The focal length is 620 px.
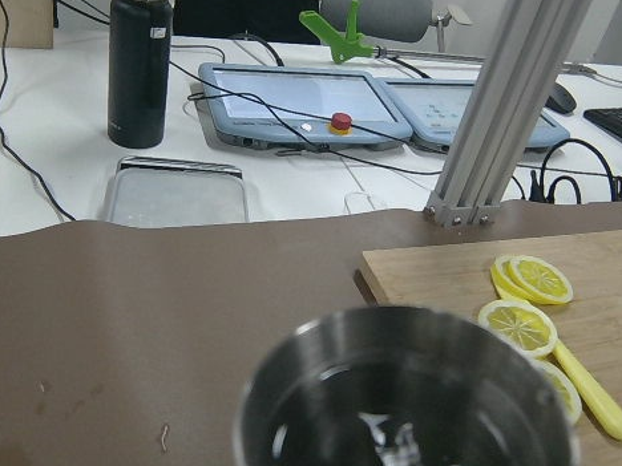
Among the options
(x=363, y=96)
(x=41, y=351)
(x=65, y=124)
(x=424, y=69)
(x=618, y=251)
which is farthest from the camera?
(x=424, y=69)

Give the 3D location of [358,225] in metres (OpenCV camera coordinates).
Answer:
(0.044, -0.007, 0.573)

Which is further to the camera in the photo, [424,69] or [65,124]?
[424,69]

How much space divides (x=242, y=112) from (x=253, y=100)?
0.131 ft

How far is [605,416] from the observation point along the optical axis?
0.415 metres

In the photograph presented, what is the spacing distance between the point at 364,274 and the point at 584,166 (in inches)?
26.13

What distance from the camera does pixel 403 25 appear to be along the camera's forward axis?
2.178 m

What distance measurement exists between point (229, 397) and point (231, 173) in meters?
0.393

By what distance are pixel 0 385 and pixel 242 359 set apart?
0.146m

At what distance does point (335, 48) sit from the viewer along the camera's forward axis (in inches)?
45.20

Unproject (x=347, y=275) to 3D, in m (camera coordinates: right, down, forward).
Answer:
(0.031, 0.035, 0.516)

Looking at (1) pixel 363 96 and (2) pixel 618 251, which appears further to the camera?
(1) pixel 363 96

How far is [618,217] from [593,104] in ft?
2.244

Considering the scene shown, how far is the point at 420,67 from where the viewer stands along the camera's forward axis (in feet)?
3.969

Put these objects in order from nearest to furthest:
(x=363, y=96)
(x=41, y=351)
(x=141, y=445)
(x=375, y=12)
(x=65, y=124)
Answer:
1. (x=141, y=445)
2. (x=41, y=351)
3. (x=65, y=124)
4. (x=363, y=96)
5. (x=375, y=12)

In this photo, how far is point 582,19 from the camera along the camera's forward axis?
49.2cm

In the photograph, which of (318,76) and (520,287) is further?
(318,76)

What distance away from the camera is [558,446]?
0.914ft

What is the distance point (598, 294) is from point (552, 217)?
136mm

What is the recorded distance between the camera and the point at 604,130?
45.90 inches

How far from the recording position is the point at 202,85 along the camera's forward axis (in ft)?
3.044

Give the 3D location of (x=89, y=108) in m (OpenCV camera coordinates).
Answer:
(-0.305, -0.173, 0.857)

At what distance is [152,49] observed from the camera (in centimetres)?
72.0
